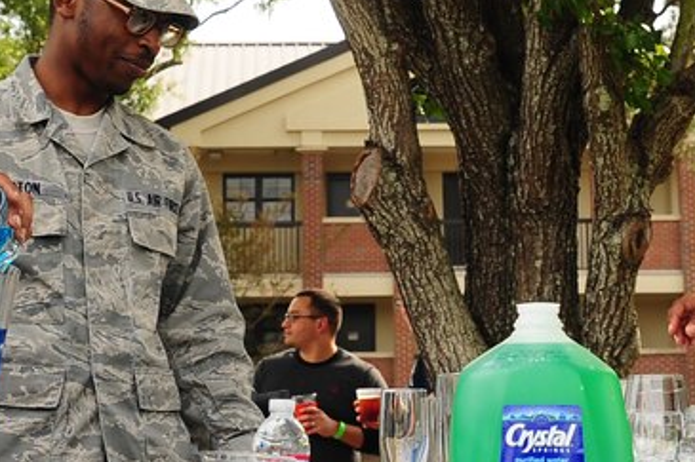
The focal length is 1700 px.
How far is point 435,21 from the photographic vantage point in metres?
7.33

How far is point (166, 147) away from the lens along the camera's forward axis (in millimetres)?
4362

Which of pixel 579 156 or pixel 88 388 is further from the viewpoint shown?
pixel 579 156

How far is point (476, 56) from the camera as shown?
7363 millimetres

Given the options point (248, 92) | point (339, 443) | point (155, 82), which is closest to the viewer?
point (339, 443)

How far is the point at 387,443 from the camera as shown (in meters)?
2.96

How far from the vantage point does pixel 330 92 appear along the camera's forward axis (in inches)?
1415

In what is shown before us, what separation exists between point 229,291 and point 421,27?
11.0 feet

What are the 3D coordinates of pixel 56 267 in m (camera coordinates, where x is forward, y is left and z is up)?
(3.99, 0.68, -0.08)

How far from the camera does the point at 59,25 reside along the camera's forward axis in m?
4.22

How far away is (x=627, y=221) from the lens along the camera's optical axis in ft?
23.8

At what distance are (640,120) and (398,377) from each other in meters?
28.5

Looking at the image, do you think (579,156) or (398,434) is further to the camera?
(579,156)

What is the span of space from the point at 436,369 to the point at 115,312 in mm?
3407

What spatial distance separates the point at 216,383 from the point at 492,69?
138 inches

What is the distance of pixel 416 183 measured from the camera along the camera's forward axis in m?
7.36

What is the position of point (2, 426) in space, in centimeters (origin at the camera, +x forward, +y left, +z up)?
(387, 78, -44)

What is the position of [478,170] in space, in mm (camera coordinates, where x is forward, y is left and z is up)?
(7512, -583, 270)

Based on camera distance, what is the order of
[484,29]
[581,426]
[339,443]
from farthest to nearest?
[339,443]
[484,29]
[581,426]

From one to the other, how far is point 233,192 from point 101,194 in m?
33.4

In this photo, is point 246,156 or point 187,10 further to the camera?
point 246,156

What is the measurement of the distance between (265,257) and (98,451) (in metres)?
29.4

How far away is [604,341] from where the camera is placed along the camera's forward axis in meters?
7.28
